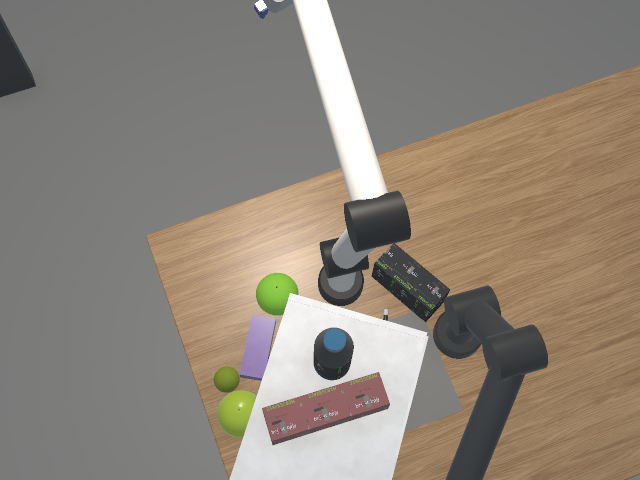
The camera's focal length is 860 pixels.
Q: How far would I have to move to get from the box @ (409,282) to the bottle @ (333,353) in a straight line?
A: 0.5 metres.
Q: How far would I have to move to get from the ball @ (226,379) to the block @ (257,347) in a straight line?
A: 0.1 metres.
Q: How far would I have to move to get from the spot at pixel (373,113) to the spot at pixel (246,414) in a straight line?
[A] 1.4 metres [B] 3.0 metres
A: A
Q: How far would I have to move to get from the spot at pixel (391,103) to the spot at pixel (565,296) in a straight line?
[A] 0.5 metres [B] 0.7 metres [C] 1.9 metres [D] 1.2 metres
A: D
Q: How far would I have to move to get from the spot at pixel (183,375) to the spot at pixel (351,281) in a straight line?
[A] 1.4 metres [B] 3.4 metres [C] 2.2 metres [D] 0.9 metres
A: D
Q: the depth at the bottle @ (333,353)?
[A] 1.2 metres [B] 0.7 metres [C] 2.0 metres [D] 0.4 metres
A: A
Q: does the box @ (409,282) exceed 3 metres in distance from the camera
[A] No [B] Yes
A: A
